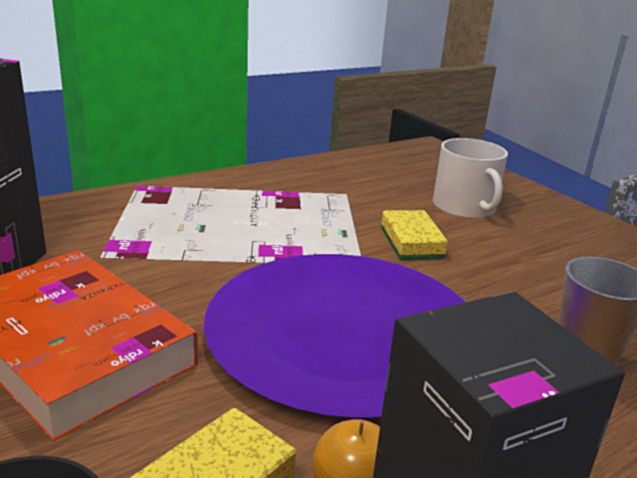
The range from the camera to the book seen at x=69, y=339 is 21.1 inches.
From where the picture was taken, the point at x=468, y=339 is about 11.1 inches away.
Given the point at x=254, y=471 and the sponge seen at x=413, y=235, the farther one from the lens is the sponge seen at x=413, y=235.
The distance from the camera to the point at x=344, y=239 is 31.8 inches.
The picture puts the mug seen at x=470, y=177 at a depth of 34.3 inches.
From the viewpoint of this photo, the point at x=384, y=320 is 25.4 inches away.
The 3D distance between the book seen at x=69, y=339 and the sponge seen at x=413, y=235 comes to 16.0 inches.
